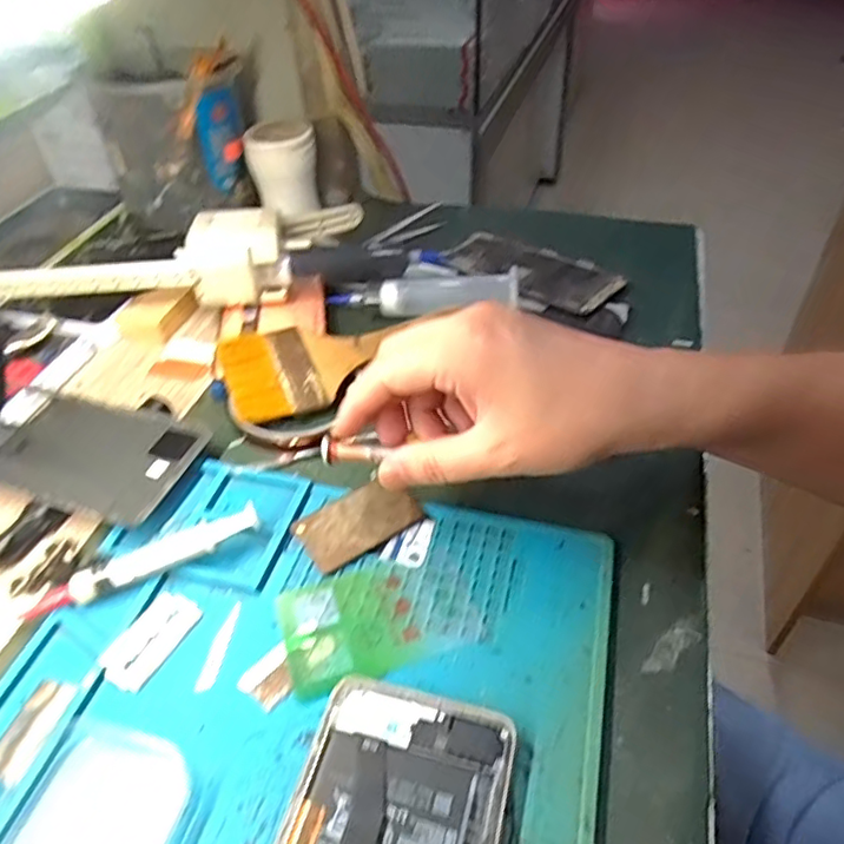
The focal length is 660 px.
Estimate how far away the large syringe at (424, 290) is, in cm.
46.6
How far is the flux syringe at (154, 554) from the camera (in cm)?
31.5
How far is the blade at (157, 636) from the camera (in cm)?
29.6
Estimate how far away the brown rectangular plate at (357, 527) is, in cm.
33.5
